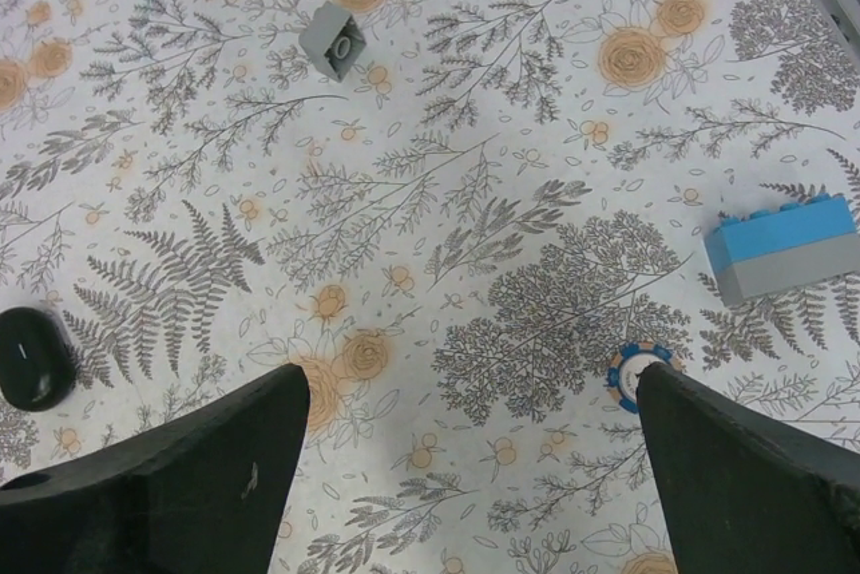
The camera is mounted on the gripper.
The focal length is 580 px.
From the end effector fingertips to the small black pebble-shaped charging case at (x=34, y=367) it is 12.6 inches.
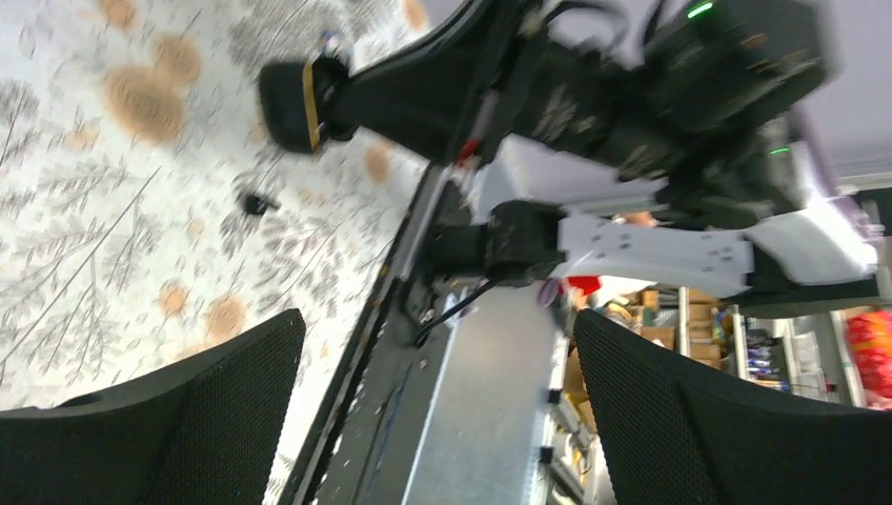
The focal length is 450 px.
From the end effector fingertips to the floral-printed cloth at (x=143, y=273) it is 8.3 inches.
